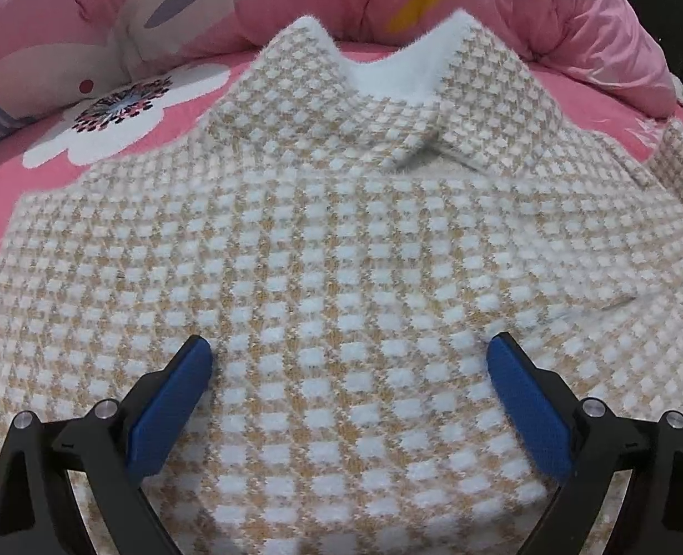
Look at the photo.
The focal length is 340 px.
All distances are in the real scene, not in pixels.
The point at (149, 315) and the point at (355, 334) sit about 0.080 m from each other.
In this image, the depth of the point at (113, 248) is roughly 0.133 m.
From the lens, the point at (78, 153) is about 0.227 m away.
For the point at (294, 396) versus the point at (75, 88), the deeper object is the point at (75, 88).
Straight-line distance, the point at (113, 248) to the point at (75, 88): 0.396 m.
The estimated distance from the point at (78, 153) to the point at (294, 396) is 0.296 m.
